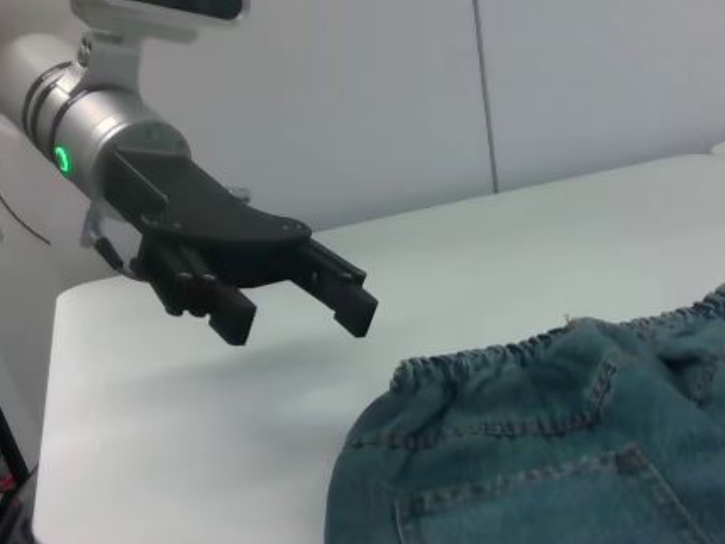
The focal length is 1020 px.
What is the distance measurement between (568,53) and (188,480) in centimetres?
53.9

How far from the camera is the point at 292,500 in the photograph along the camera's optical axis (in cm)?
49.4

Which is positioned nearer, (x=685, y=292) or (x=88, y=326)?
(x=685, y=292)

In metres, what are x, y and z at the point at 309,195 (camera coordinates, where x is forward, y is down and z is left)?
(0.894, -0.066, 0.046)

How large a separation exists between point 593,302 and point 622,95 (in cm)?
32.9

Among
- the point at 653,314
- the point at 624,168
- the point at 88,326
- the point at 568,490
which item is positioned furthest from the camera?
the point at 624,168

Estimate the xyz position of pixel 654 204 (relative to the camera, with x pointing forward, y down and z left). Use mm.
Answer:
(823, -54, -235)

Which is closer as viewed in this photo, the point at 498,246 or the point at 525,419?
the point at 525,419

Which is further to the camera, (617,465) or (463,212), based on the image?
(463,212)

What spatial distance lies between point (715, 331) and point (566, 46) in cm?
39.6

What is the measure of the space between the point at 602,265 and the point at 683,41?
0.997 feet

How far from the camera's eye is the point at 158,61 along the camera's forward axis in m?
0.821

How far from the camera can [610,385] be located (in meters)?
0.512

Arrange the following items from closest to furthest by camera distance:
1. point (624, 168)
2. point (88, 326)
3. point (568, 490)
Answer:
point (568, 490)
point (88, 326)
point (624, 168)

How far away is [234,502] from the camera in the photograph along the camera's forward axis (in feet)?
1.641

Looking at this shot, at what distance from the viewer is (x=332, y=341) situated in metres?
0.667

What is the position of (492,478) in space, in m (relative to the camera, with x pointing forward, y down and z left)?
(0.475, 0.096, -0.060)

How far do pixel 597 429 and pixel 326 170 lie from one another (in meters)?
0.447

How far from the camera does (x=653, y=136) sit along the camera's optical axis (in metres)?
0.939

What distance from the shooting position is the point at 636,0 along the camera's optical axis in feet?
2.903

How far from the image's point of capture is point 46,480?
0.554 metres

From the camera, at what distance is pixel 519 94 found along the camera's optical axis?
0.895 metres

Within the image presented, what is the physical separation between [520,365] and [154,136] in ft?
0.754
